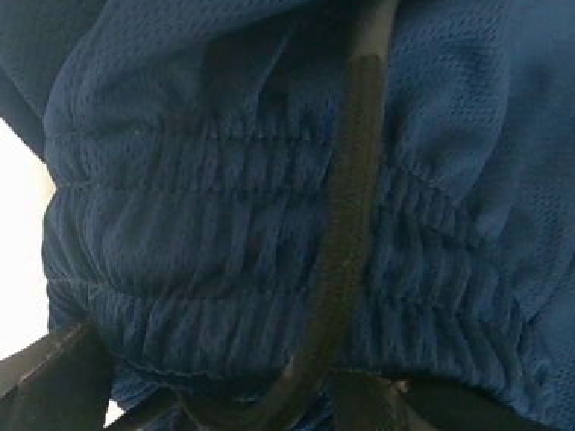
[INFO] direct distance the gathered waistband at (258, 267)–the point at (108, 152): 33 millimeters
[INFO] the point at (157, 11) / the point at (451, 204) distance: 64 millimeters
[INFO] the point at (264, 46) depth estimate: 106 millimeters
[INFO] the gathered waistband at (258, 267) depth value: 97 millimeters
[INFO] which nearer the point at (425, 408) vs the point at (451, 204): the point at (425, 408)
